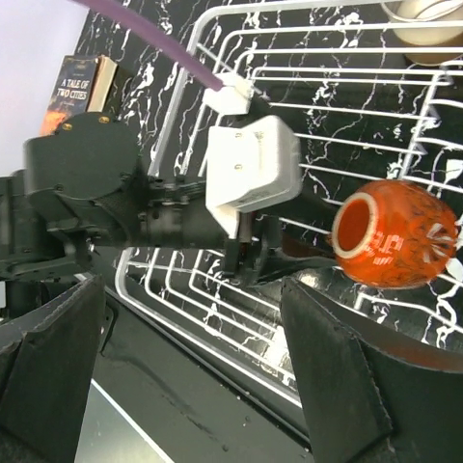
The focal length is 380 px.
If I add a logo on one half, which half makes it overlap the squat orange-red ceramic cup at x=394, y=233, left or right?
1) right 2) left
1)
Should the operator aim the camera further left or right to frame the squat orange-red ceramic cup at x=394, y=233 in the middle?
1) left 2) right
2)
